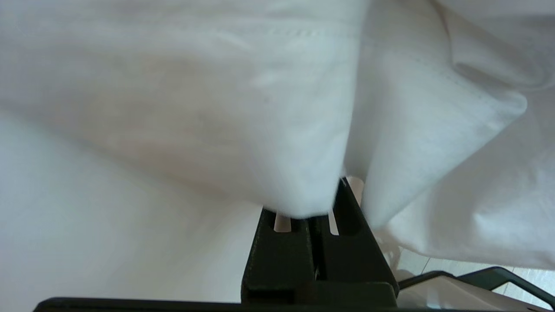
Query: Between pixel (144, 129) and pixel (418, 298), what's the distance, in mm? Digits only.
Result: 521
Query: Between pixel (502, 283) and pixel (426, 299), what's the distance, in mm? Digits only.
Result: 173
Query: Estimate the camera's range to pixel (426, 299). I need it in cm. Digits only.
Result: 47.7
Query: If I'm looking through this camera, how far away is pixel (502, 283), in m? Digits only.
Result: 0.525
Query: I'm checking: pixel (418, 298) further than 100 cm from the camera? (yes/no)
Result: No
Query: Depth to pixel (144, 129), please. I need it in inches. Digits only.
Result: 5.9
